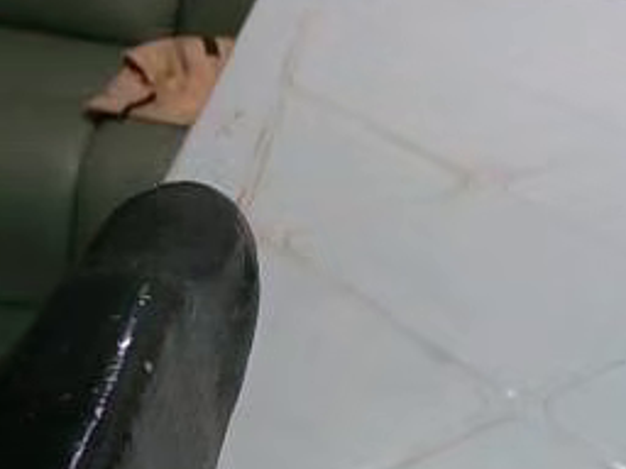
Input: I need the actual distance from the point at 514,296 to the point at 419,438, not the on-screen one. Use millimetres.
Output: roughly 88 millimetres
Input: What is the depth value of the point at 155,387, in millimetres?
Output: roughly 70 millimetres
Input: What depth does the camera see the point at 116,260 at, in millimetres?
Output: roughly 84 millimetres
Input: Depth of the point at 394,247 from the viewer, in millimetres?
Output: roughly 360 millimetres
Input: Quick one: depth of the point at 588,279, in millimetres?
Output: roughly 358 millimetres
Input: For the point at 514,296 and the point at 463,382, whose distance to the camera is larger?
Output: the point at 514,296
